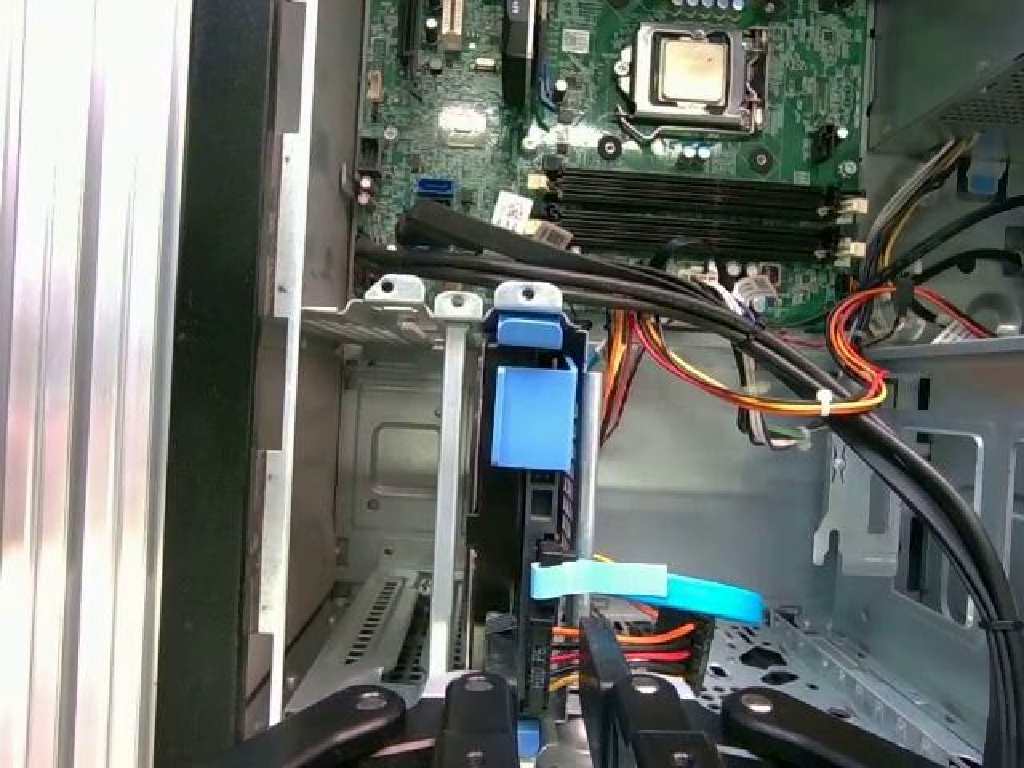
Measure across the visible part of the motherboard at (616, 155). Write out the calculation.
Physical size ≈ 24.1 cm
Endpoints: (360, 148), (857, 162)
Size in pixels = √((857 − 360)² + (162 − 148)²) = 497 px
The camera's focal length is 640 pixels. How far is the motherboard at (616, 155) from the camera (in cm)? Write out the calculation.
Distance = focal length × physical size ÷ size in pixels = 640 × 24.1 ÷ 497 = 31.0 cm
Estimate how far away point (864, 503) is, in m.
0.267
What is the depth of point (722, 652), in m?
0.282
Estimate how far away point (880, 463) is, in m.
0.224
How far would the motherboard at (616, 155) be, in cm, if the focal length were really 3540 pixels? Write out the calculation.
Distance = focal length × physical size ÷ size in pixels = 3540 × 24.1 ÷ 497 = 171.7 cm
